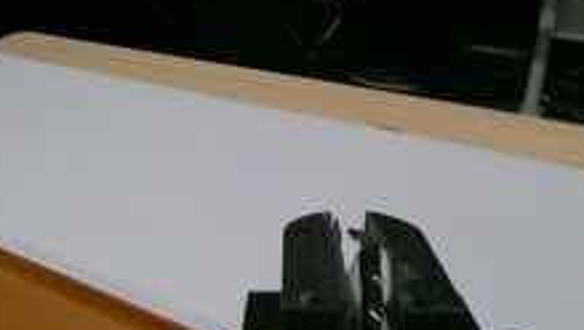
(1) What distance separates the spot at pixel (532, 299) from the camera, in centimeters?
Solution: 31.0 cm
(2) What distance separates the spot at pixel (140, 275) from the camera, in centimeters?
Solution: 34.7 cm
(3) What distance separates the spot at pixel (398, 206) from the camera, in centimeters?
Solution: 38.3 cm
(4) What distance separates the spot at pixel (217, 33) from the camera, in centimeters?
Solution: 163.8 cm
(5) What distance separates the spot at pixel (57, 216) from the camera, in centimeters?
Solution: 40.3 cm
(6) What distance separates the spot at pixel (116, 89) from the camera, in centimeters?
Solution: 56.0 cm
